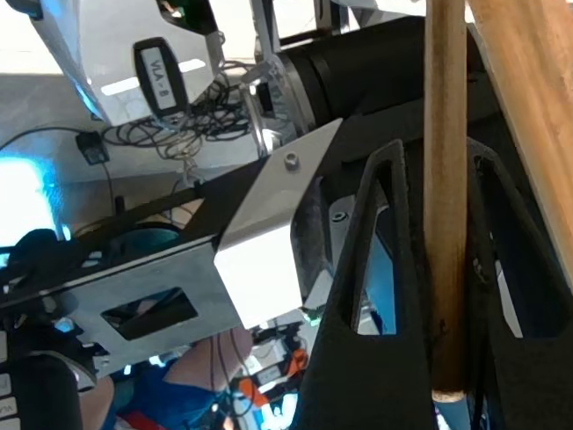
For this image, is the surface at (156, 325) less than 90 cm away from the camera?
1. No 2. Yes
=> 2.
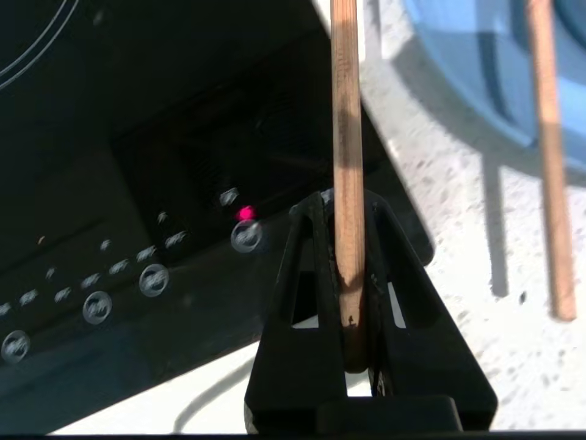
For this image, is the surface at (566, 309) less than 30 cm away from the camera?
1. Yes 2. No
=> 1.
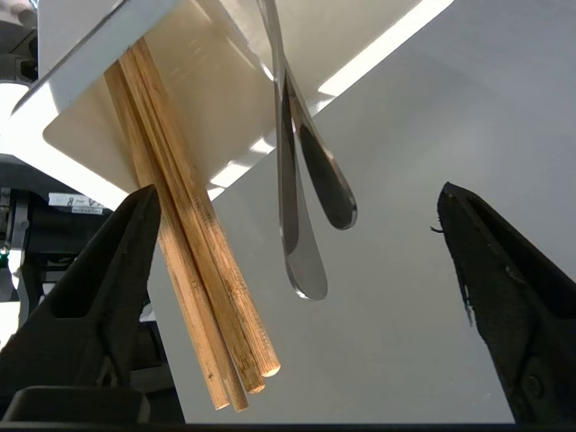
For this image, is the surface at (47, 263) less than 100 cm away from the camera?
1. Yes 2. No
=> 1.
